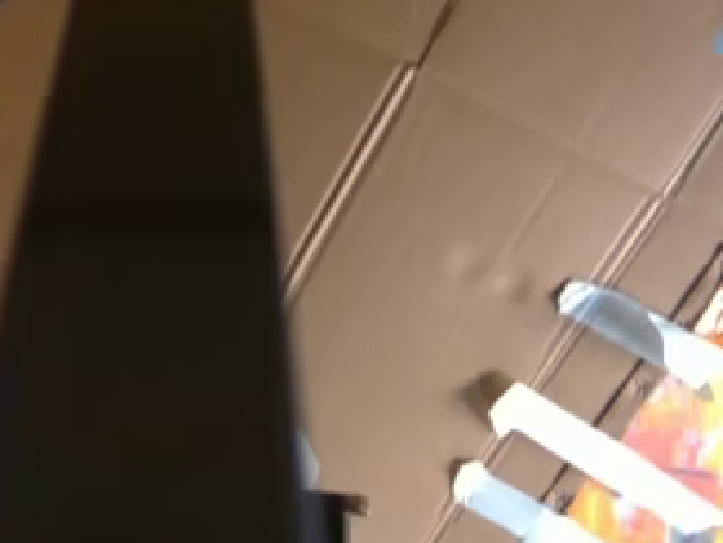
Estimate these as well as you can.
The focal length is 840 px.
**Estimate the true distance between the spot at pixel (719, 42) and the spot at pixel (644, 234). A rough figure will do.**
Roughly 21 cm in a straight line.

**Need depth of the spot at pixel (633, 78) from the camera. A rough figure will do.**
93 cm, roughly.

**Is the spot at pixel (595, 407) at less than 60 cm from the camera? Yes or no?**
No

**what is distance of the spot at pixel (685, 270) to the camera
A rough figure will do.**
Roughly 100 cm.

**What is the distance between the camera and the spot at pixel (34, 86)? A rough figure will do.**
Close to 83 cm.

**Guess how far the spot at pixel (719, 42) is from the lens. A rough figure will do.**
93 cm.

